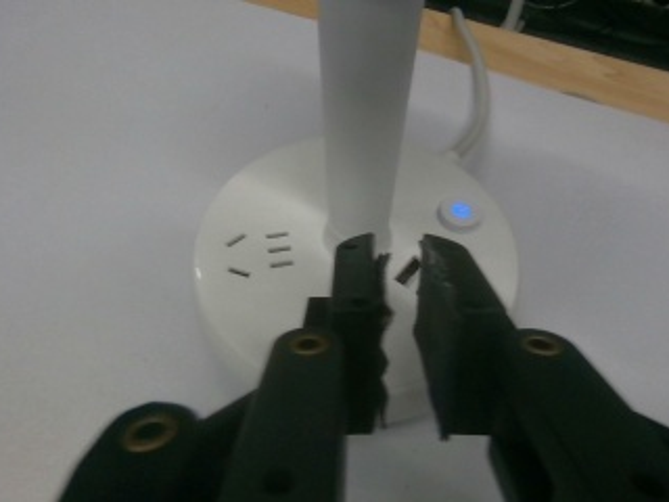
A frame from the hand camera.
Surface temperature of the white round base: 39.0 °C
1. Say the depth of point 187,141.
23.6 cm.
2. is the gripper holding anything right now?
No, nothing between the jaws
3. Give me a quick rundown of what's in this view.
A black two-finger gripper reaches in from the bottom over a round white base with socket slots, a thick white post and a button glowing blue. The base sits on a pale surface, with a grey-white cable running from its back toward a wooden edge. Past that edge it's dark, with some more cable visible.
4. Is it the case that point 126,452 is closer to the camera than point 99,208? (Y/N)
Y.
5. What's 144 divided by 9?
16
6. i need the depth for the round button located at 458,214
16.6 cm.
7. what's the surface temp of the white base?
The white base's surface temperature is 39.0 °C.
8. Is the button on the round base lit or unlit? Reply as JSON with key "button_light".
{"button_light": "lit"}
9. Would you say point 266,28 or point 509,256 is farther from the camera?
Point 266,28.
